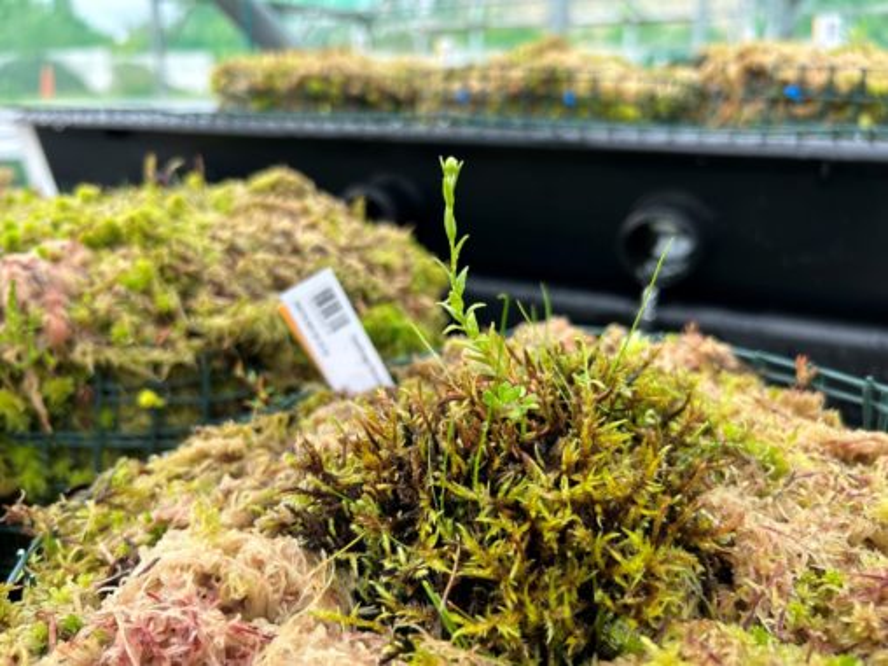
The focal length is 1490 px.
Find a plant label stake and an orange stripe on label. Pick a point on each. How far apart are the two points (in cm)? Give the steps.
Plant label stake: at (333, 334), depth: about 56.0 cm
Orange stripe on label: at (298, 334), depth: about 56.1 cm
Gap across the image: about 1.3 cm
Depth gap = 56.1 - 56.0 = 0.1 cm
Total distance = sqrt(gap across the image^2 + depth gap^2) = sqrt(1.3^2 + 0.1^2) = 1.3 cm
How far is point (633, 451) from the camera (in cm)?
41.8
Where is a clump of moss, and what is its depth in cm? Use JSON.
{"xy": [521, 493], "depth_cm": 40.3}
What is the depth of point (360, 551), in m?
0.420
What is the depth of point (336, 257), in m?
0.633
